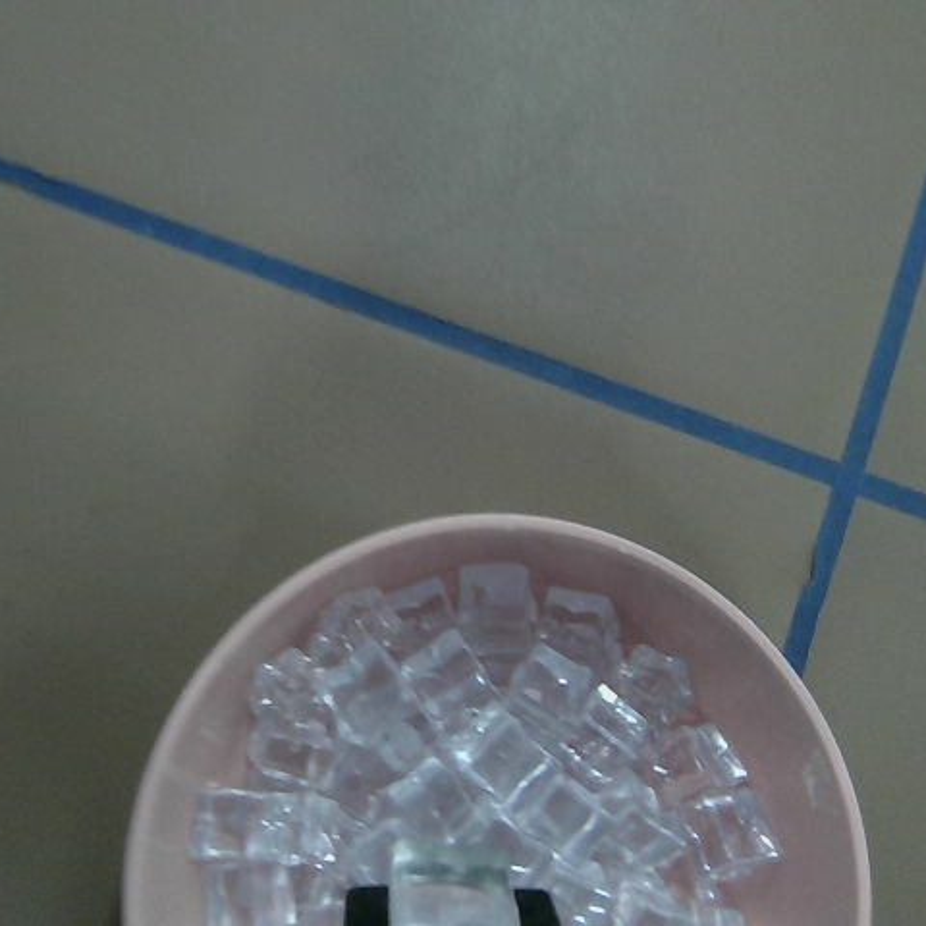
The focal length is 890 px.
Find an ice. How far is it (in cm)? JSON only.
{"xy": [737, 844], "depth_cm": 28.5}
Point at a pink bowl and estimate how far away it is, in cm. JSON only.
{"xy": [749, 693], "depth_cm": 26.9}
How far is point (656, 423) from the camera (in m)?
0.353
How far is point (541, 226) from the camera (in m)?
0.359
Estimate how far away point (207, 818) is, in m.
0.280
